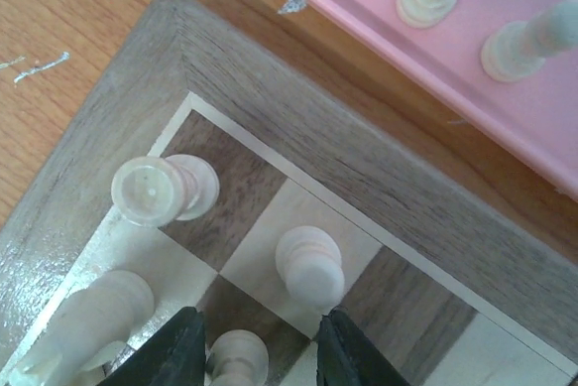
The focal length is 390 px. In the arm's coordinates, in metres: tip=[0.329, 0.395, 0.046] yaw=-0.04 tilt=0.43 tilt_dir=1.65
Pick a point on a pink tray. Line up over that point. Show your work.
Pink tray: pixel (530, 114)
Going straight down, the gripper lands at: (266, 324)
Offset right in the image ~ 0.079 m
Offset up in the image ~ 0.057 m
Image right, in the arm's axes = (cos(yaw), sin(yaw)) = (cos(-0.04), sin(-0.04)) = (0.999, -0.040)
Image up, in the arm's axes = (-sin(yaw), cos(yaw)) = (0.040, 0.999)
Move = offset right * image right + offset up * image up = 0.079 * (0.999, -0.040) + 0.057 * (0.040, 0.999) = (0.081, 0.054) m
Goal = tip + move = (0.329, 0.395) + (0.081, 0.054) = (0.410, 0.449) m
Length of the move = sqrt(0.081**2 + 0.054**2) = 0.097 m
Already lined up (within 0.02 m)? 0.097 >= 0.02, so no
